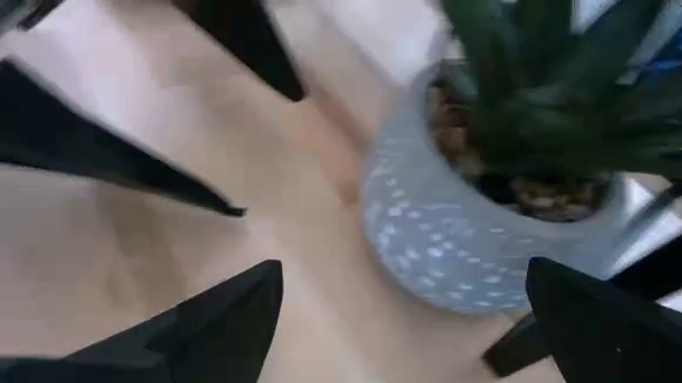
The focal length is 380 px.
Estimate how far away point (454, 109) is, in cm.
12.9
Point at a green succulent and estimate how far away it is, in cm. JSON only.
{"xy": [562, 121], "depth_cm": 11.0}
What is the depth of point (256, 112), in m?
0.198
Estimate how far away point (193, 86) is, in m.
0.197
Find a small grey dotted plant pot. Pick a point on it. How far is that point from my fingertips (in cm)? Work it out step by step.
Where the fingertips would meet: pixel (411, 277), depth ≈ 10.9 cm
Small grey dotted plant pot: pixel (455, 244), depth ≈ 11.9 cm
Ahead = object depth − fingertip depth = 11.9 − 10.9 = 1.0 cm
Right of the fingertips ≈ 1.5 cm
Down from the fingertips ≈ -0.8 cm
Distance = √(ahead² + right² + down²) = √(1.0² + 1.5² + (-0.8)²) = 2.0 cm
